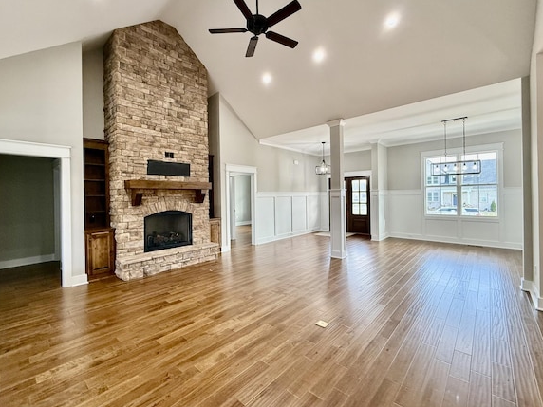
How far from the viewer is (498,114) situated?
5.37 meters

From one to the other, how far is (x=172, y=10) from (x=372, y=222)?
733 cm

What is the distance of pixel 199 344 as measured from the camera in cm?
242

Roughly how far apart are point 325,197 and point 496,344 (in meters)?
7.73

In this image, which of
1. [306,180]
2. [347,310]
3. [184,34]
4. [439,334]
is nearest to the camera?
[439,334]

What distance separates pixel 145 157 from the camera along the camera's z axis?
4.79 m

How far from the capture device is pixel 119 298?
3528 mm

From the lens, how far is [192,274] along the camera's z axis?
458 centimetres

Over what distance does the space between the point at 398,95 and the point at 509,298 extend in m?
3.45

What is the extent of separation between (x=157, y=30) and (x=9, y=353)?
216 inches

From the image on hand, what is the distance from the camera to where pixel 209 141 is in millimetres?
6475

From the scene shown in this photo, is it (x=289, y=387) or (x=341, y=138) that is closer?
(x=289, y=387)

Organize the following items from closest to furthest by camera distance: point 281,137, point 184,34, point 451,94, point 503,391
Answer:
1. point 503,391
2. point 451,94
3. point 184,34
4. point 281,137

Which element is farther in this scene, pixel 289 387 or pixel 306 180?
pixel 306 180

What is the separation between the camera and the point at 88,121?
4.67 m

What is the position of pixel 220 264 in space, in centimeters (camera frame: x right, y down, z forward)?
(-106, 125, 526)

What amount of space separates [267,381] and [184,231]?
166 inches

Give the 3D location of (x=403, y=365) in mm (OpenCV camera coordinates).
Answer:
(1081, 1327, 2161)

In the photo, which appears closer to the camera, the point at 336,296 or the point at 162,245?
the point at 336,296

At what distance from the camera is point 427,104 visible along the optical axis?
15.6ft

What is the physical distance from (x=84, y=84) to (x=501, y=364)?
698 cm

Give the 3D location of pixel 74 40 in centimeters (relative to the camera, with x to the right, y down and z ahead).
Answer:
(-316, -262, 386)

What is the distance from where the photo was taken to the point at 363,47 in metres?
3.96
